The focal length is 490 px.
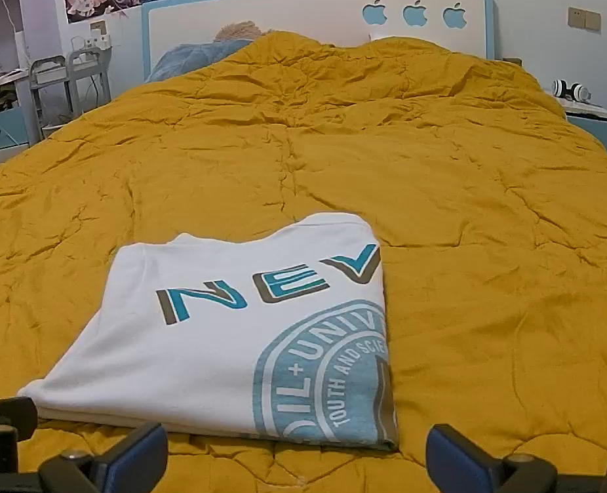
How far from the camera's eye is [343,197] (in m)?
0.725

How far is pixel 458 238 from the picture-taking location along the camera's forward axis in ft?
1.913

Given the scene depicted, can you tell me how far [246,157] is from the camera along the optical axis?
3.203 feet

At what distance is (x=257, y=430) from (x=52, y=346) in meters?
0.221

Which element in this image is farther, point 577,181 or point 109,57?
point 109,57

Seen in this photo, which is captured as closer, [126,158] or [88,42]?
[126,158]

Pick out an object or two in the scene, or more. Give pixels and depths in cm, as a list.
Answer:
- quilt [567,299]: 40.6 cm

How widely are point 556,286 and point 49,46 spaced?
8.634 ft

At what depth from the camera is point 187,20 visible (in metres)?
2.124

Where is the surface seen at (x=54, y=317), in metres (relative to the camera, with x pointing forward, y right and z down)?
(0.429, -0.242, 0.063)

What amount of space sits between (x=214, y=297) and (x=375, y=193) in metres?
0.393

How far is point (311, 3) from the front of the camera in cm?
201.0

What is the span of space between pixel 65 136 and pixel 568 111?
1.760 meters

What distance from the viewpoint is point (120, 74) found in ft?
7.626

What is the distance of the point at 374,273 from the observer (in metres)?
0.433

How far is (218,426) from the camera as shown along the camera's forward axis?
288 millimetres

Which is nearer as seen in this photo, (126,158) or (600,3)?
(126,158)

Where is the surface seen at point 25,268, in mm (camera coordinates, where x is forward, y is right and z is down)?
(578, -369, 19)
